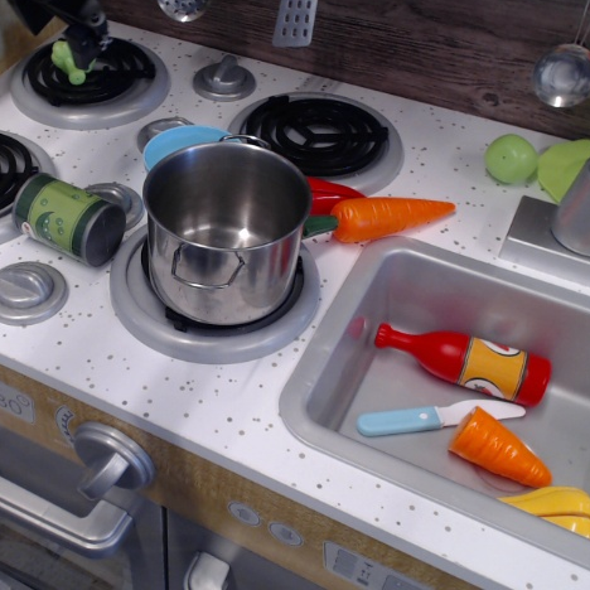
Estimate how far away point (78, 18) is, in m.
0.494
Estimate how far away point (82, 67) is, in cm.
54.7
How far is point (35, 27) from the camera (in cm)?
56.7
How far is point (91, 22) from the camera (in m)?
0.492
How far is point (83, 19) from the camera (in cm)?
49.3
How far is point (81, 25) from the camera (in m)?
0.505
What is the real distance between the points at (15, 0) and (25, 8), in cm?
1.4
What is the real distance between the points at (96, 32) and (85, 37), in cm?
1.1
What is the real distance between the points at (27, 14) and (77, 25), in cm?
6.3
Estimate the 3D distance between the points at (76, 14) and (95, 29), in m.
0.016
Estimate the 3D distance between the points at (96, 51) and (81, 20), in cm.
5.5
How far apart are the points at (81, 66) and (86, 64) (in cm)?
0.9
